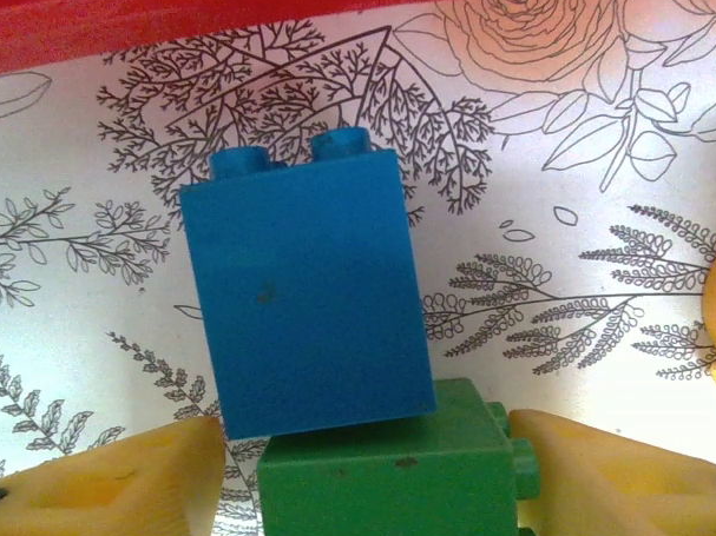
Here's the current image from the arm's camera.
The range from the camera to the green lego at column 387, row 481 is 7 centimeters.
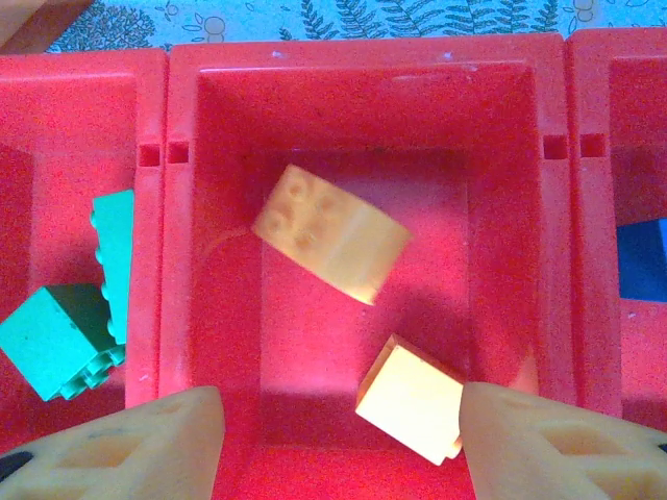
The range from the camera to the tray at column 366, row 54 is 12 centimeters.
